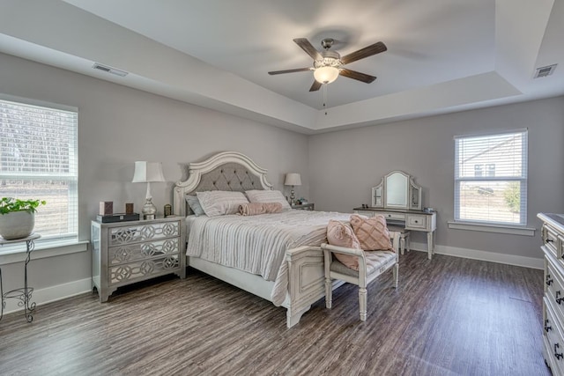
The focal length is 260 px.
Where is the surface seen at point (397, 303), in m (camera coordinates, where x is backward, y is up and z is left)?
(-2.79, -1.23, -1.23)

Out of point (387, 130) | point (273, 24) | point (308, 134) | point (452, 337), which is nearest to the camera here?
point (452, 337)

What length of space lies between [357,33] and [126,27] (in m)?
2.40

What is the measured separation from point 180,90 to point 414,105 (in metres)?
3.79

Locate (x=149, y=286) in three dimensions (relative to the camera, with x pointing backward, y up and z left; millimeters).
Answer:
(-3217, -1216, 1634)

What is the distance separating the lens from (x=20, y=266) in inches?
104

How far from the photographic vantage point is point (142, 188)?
356cm

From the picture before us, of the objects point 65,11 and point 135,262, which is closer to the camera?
point 65,11

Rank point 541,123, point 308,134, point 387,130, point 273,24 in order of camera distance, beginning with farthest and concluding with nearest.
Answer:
point 308,134, point 387,130, point 541,123, point 273,24

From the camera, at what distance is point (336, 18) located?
97.8 inches

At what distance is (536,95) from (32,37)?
6028 mm

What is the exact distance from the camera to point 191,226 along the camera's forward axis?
3531 millimetres

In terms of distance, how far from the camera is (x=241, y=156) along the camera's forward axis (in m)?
4.73

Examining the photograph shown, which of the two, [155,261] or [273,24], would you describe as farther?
[155,261]

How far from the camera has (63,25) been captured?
96.2 inches

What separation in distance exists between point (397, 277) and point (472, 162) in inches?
108

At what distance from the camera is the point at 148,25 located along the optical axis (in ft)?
8.61

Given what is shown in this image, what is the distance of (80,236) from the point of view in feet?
9.94

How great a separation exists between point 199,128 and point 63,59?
1.82m

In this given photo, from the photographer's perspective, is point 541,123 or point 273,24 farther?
point 541,123

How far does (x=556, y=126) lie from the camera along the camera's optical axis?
3789 millimetres

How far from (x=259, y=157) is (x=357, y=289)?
3097 mm

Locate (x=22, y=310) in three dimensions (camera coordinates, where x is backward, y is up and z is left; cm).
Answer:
(-258, -121, 257)
